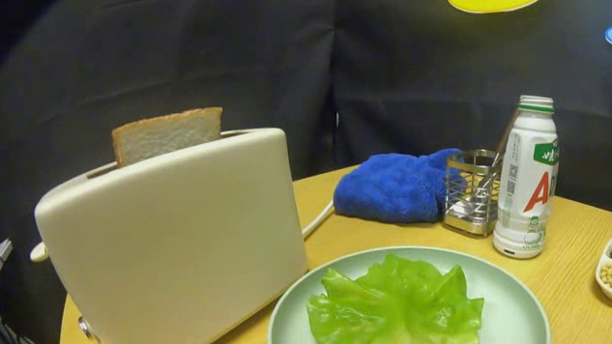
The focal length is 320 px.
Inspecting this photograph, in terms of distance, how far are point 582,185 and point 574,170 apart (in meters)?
0.04

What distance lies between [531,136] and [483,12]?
538mm

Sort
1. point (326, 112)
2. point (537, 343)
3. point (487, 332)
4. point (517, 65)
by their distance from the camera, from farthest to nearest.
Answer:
point (326, 112)
point (517, 65)
point (487, 332)
point (537, 343)

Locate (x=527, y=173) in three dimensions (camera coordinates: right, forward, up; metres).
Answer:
(0.218, 0.263, 0.008)

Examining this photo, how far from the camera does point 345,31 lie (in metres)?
1.03

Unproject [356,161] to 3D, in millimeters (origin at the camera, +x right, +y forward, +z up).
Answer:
(170, 1080, 40)

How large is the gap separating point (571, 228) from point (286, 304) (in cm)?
39.7

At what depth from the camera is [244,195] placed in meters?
0.24

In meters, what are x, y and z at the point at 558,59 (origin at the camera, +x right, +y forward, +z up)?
(0.446, 0.445, 0.297)

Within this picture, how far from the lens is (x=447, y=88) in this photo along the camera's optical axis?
0.71m

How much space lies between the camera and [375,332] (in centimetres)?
16.3

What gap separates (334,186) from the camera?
0.61m

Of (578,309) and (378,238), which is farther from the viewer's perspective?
(378,238)

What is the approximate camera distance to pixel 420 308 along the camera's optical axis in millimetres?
175

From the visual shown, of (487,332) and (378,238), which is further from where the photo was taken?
(378,238)

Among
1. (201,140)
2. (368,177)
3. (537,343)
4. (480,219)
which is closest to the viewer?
(537,343)

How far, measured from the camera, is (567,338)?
0.14 metres

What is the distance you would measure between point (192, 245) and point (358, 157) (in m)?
0.90

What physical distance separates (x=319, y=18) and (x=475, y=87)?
26.83 inches

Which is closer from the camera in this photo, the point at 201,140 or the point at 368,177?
the point at 201,140

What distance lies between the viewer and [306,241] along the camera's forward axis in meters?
0.40

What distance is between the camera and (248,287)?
24.1cm

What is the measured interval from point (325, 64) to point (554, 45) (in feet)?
2.52
